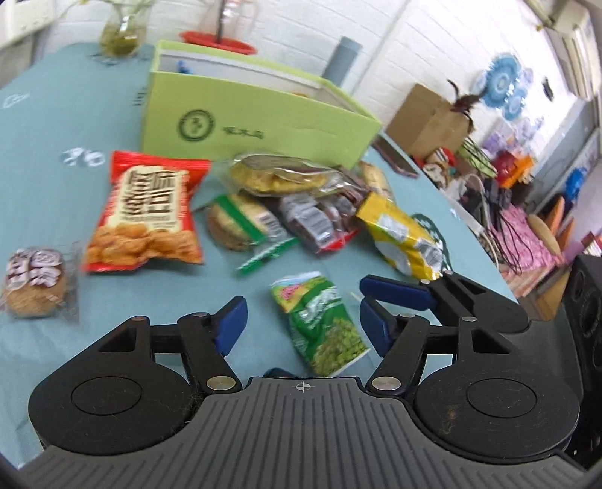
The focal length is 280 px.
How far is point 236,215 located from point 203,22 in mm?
573

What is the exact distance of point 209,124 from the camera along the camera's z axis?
241mm

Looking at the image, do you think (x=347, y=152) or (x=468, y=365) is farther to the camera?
(x=347, y=152)

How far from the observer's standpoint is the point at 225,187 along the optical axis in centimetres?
25.7

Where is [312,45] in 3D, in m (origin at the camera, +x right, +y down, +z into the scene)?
(0.014, -0.539, 0.666)

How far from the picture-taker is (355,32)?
2.170 feet

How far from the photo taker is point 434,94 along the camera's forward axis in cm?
79.5

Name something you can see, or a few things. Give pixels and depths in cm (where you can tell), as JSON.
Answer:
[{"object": "red packet", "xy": [147, 211], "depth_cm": 16.8}, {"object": "green box", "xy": [260, 117], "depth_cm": 26.1}, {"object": "wrapped cookie", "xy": [34, 282]}, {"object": "green pea packet", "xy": [324, 324], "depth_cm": 17.2}, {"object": "yellow packet", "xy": [403, 237], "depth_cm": 25.3}]

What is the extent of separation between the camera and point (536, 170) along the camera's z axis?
1.643 m

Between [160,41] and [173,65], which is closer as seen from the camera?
[160,41]

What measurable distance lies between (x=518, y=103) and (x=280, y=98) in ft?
4.986

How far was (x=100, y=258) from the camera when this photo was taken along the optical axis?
0.143m

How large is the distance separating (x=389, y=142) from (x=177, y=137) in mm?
527

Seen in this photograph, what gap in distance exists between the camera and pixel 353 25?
644 mm

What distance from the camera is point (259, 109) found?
0.833ft

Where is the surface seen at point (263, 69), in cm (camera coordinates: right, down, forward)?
(-6.5, -24.7, 36.1)

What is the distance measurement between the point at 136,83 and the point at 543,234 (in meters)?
2.183

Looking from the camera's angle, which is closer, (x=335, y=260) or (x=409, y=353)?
(x=409, y=353)
